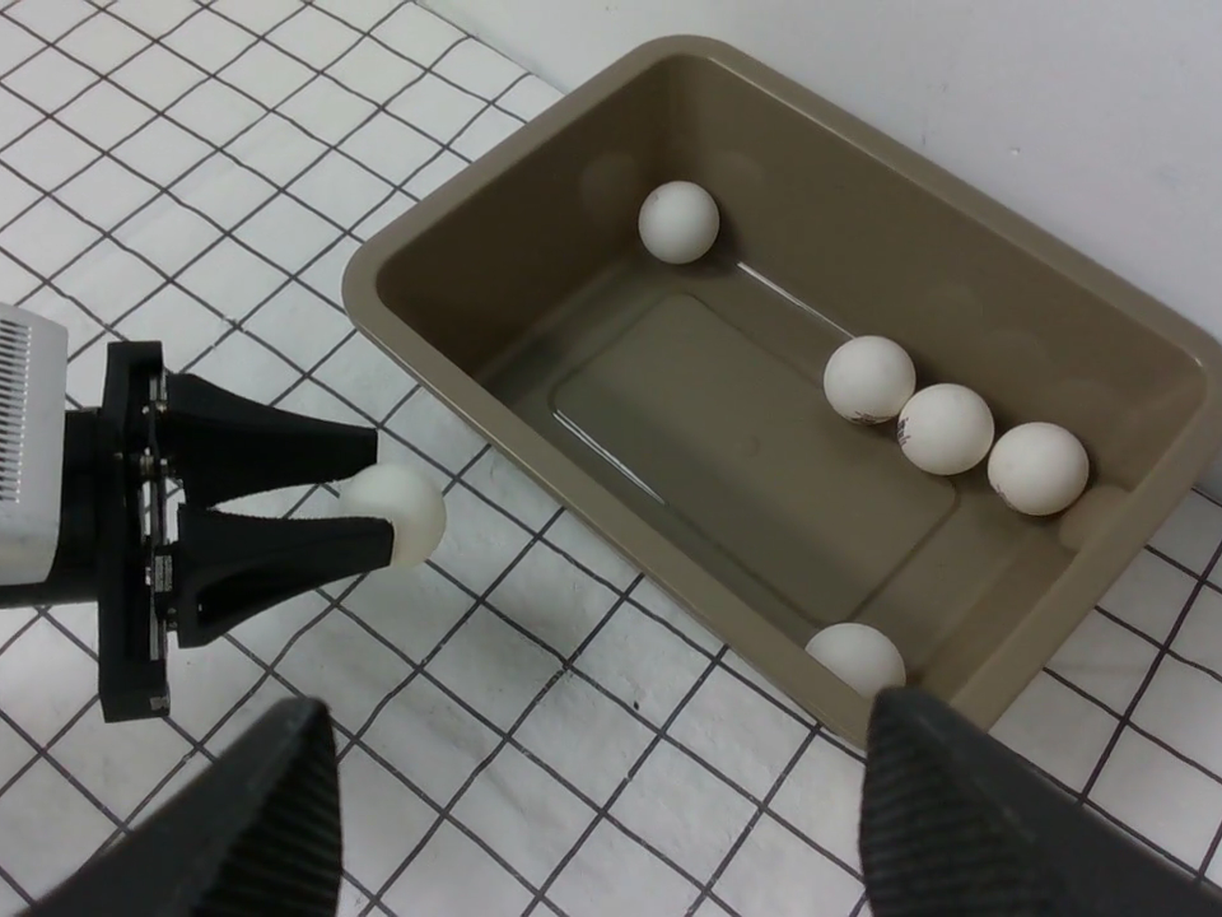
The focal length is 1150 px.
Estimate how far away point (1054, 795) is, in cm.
9.3
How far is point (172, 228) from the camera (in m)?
0.596
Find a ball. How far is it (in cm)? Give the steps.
Location: (943, 424)
Endpoints: (898, 429), (993, 429)
Size in pixels = 993 - 898 = 95 px
Actual size ≈ 4.0 cm
Distance = focal length * actual size / size in pixels = 1150 * 4.0 / 95 = 48.4 cm
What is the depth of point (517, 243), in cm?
53.4
